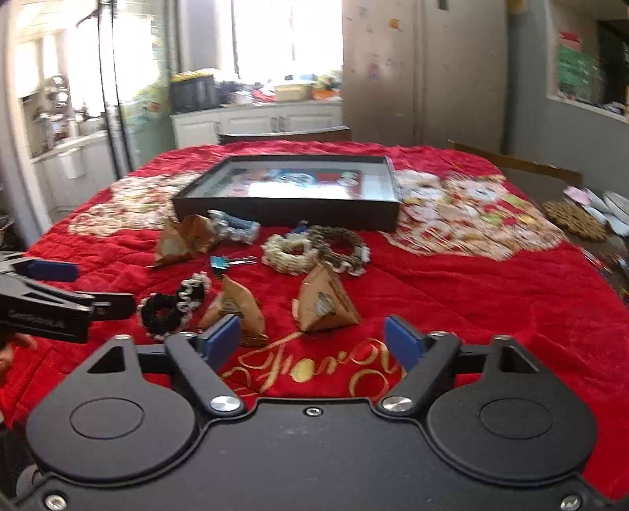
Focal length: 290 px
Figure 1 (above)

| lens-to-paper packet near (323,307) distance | 22 cm |
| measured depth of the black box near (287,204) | 36 cm |
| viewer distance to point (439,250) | 32 cm |
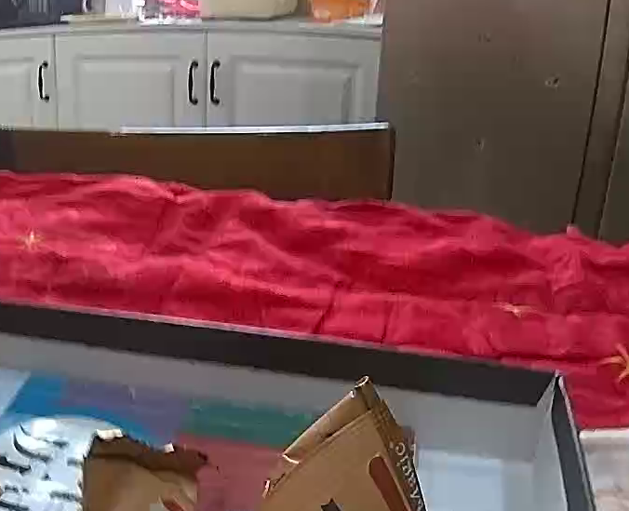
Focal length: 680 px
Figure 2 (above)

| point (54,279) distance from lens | 36 cm |
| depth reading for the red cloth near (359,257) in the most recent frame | 39 cm |
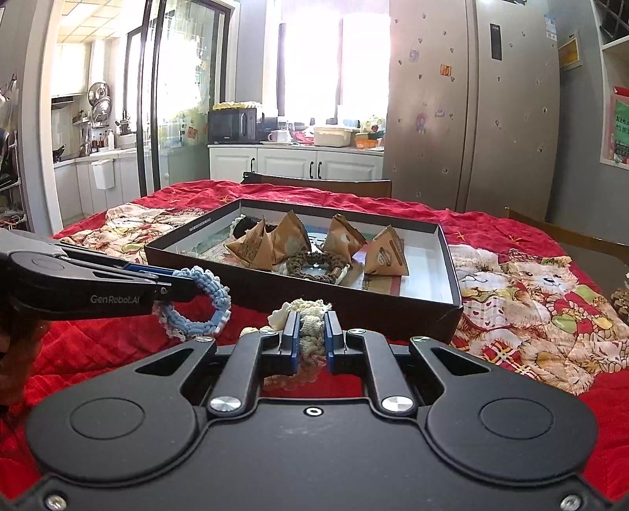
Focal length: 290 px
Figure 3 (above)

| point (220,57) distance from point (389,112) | 173 cm |
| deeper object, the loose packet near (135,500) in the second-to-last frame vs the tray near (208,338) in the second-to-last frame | The tray |
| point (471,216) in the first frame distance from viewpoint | 39 cm |
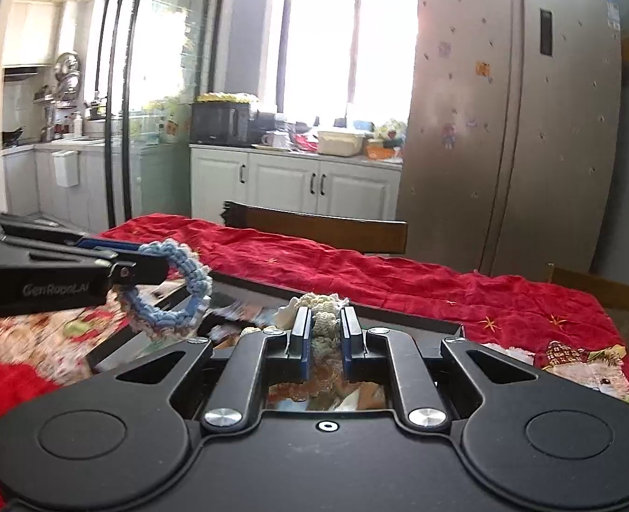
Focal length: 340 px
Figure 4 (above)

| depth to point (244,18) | 202 cm |
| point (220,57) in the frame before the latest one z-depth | 206 cm |
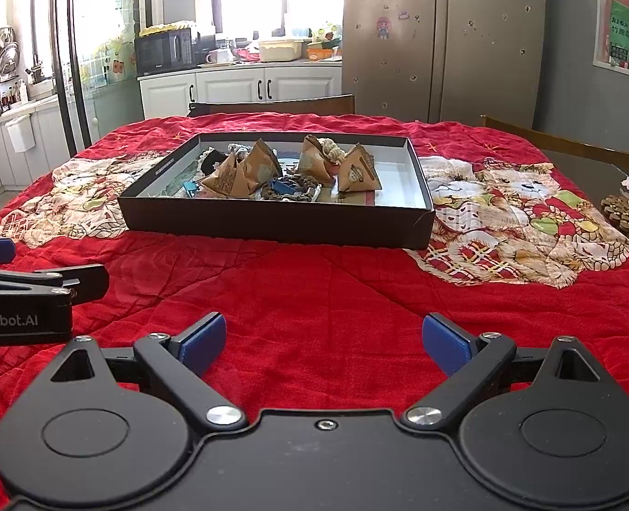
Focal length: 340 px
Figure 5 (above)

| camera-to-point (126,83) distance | 182 cm |
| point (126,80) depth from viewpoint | 181 cm |
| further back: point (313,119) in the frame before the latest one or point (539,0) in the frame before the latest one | Point (313,119) in the frame before the latest one |
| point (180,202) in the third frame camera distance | 58 cm |
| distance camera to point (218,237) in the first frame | 34 cm |
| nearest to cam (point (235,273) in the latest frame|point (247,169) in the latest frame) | Point (235,273) in the latest frame |
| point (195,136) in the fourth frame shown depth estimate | 209 cm |
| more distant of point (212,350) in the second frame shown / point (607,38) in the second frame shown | Point (607,38) in the second frame shown |
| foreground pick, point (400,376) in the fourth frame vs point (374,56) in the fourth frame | Point (400,376) in the fourth frame |
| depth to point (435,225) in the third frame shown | 39 cm |
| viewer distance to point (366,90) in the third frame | 197 cm |
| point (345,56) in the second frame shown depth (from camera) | 159 cm |
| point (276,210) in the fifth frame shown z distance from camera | 30 cm |
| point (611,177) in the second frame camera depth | 119 cm |
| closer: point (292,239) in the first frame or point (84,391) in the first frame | Point (84,391) in the first frame |
